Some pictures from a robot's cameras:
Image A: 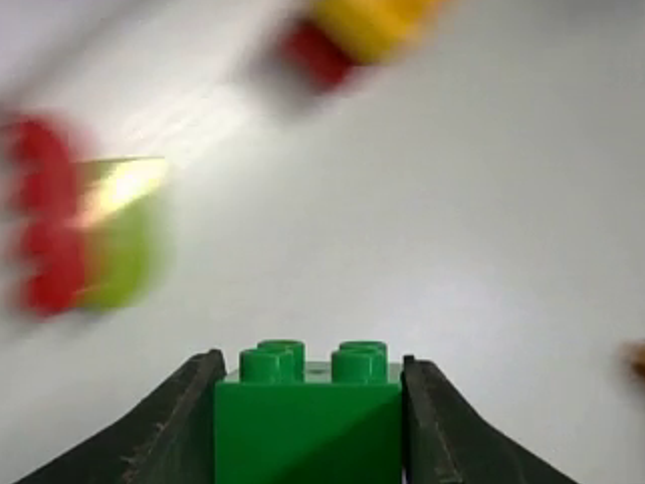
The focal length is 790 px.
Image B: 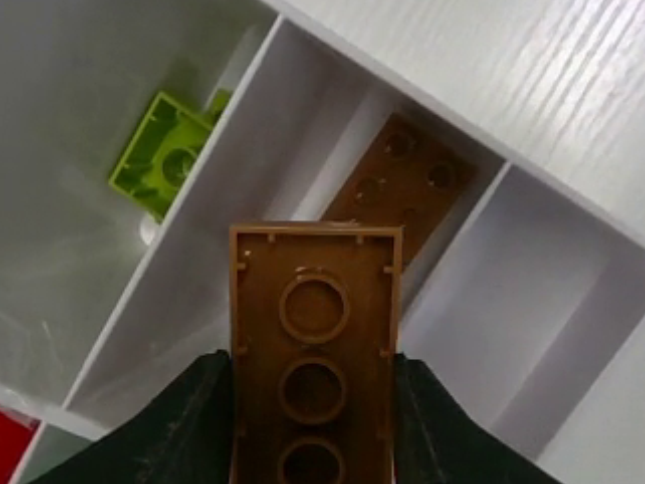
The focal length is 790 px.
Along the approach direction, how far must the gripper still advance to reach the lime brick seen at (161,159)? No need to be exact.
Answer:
about 9 cm
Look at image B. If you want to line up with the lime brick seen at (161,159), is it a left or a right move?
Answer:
left
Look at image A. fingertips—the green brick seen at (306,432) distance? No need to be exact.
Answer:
about 2 cm
